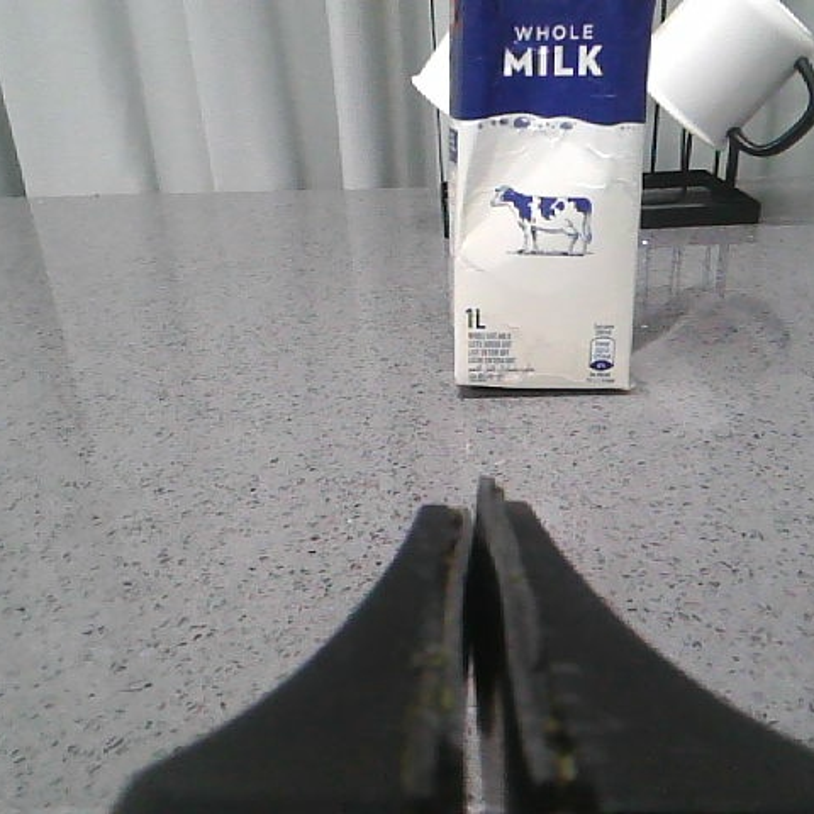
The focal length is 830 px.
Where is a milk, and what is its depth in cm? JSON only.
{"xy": [548, 75], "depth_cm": 30.4}
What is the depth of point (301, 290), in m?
0.503
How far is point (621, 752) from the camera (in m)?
0.062
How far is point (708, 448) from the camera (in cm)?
31.1
